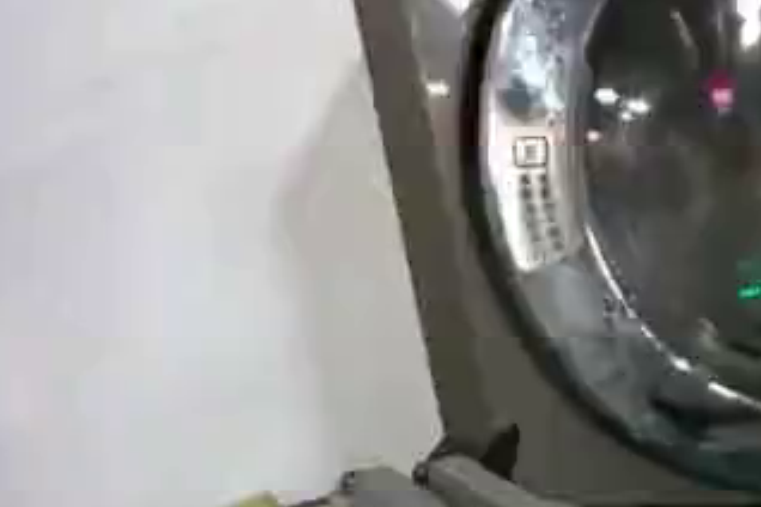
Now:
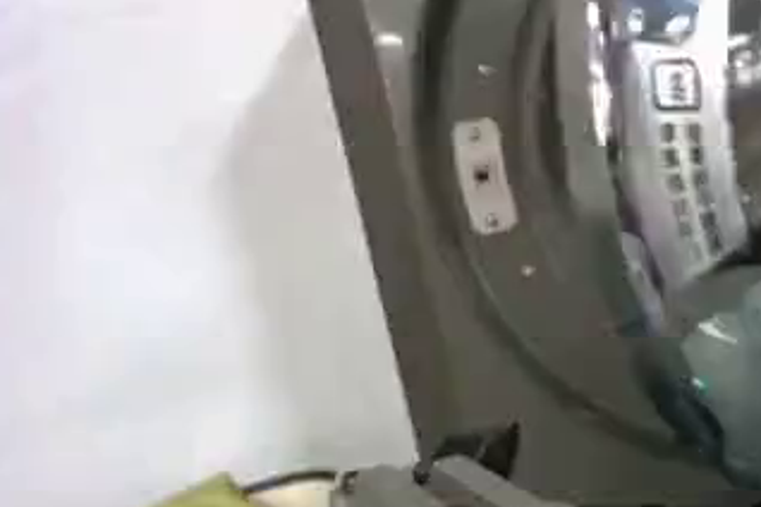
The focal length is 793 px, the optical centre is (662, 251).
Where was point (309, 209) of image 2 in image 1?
[359, 239]
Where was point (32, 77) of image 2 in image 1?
[110, 112]
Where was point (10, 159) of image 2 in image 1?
[86, 187]
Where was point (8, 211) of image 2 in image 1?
[81, 237]
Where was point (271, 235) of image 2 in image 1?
[322, 264]
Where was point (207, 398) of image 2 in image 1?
[255, 420]
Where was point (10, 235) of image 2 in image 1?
[82, 259]
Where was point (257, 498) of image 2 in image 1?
out of view
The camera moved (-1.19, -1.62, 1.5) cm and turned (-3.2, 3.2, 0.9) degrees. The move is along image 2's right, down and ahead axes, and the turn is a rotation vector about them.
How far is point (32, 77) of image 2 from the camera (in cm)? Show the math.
Same point in image 1: (110, 112)
Lens distortion: too large to triangulate
Depth ≈ 112.3 cm
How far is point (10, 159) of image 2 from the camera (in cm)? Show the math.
Same point in image 1: (86, 187)
Lens distortion: too large to triangulate
Depth ≈ 112.3 cm
